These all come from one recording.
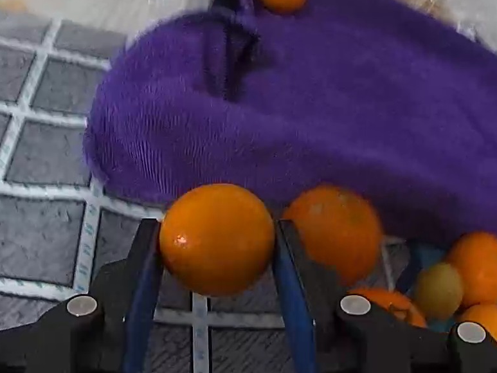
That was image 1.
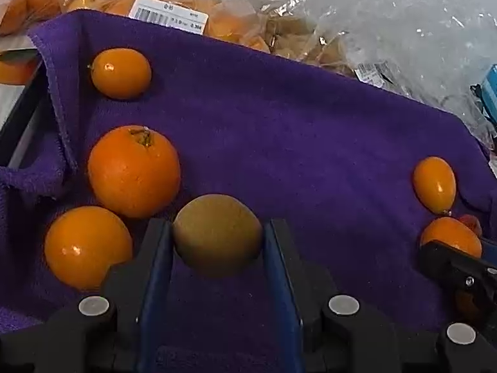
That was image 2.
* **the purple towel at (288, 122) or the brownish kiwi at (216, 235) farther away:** The purple towel
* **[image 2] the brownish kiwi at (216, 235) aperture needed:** 1.0 inches
